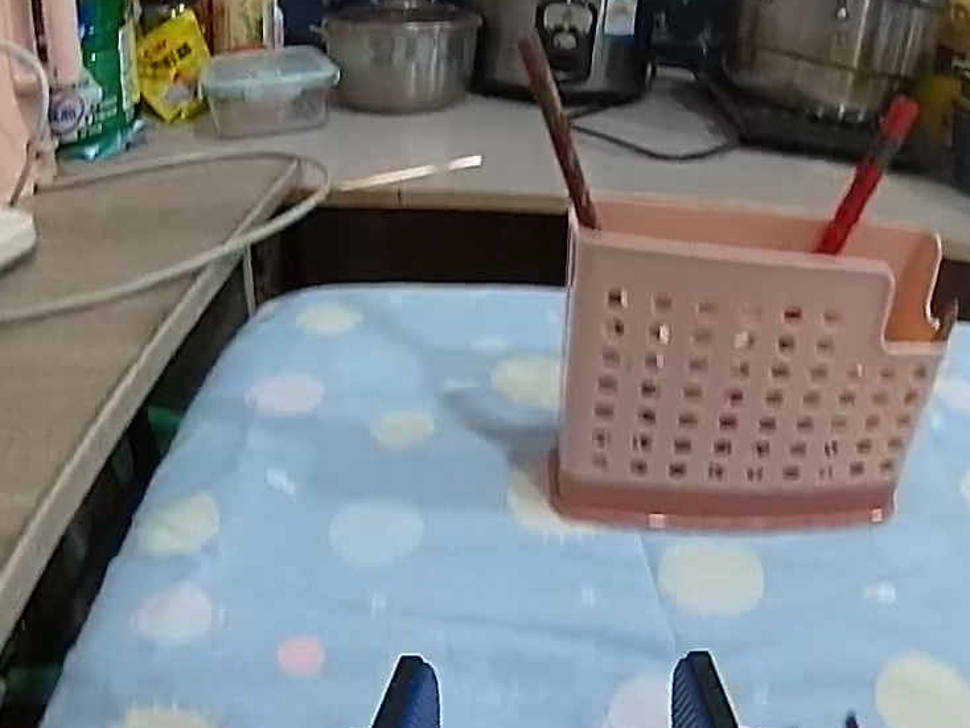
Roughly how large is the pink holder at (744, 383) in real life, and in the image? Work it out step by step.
True size ≈ 15.7 cm
Edge pixels: (736, 526), (765, 208)
Size in the image = √((765 - 736)² + (526 - 208)²) = 319 px
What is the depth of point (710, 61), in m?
1.123
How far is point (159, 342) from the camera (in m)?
0.394
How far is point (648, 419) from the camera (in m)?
0.370
